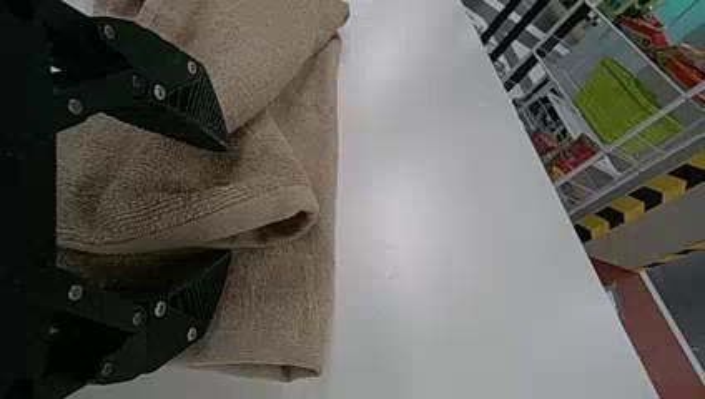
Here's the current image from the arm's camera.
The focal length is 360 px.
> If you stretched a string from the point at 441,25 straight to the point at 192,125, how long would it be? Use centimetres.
62.7 cm
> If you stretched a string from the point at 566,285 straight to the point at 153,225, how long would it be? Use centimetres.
37.9 cm
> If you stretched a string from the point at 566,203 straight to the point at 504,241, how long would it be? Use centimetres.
144.9 cm
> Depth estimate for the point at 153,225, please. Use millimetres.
163 mm
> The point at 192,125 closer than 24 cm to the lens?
yes
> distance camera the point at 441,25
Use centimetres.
67.0 cm
